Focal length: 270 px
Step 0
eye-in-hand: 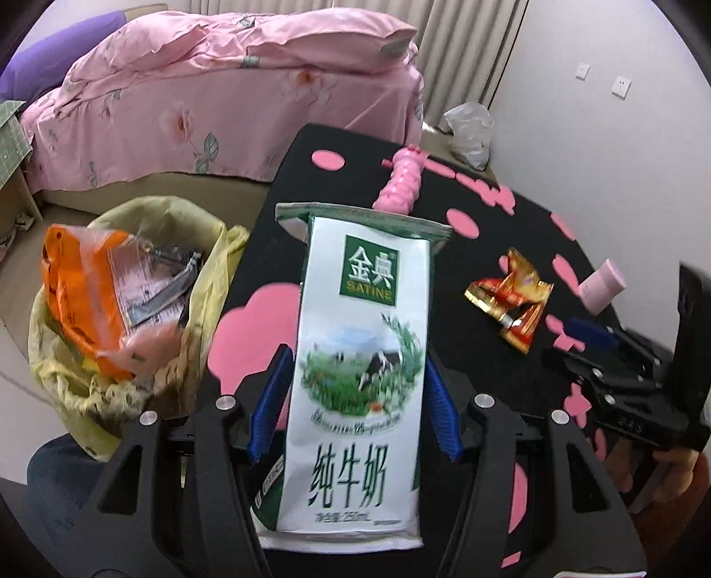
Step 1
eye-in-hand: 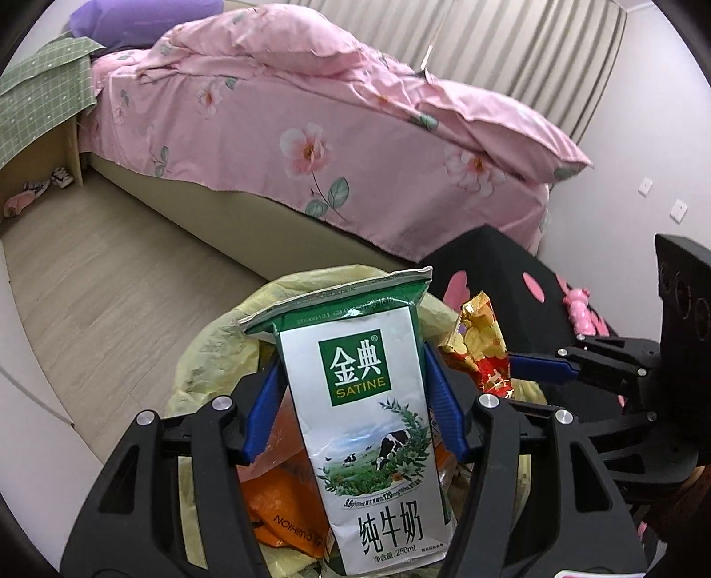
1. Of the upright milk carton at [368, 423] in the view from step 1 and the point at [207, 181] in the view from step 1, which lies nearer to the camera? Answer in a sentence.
That's the upright milk carton at [368, 423] in the view from step 1.
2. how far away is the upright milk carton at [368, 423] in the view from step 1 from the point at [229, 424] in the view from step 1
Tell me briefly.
About 5.1 cm.
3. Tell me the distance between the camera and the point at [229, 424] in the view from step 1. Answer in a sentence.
The camera is 6.7 cm from the point at [229, 424] in the view from step 1.
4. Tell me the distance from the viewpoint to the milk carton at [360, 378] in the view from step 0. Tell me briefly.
Approximately 9.1 cm.
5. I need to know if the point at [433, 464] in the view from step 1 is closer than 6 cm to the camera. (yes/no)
no
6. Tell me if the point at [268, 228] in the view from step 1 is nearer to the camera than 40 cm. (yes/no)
no
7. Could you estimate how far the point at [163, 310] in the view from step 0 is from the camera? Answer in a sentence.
It's roughly 19.6 cm from the lens.
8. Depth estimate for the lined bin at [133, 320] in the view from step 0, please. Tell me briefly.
Estimated at 17.7 cm.
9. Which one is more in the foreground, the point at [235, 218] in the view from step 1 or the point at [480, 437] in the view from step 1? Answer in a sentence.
That's the point at [480, 437] in the view from step 1.
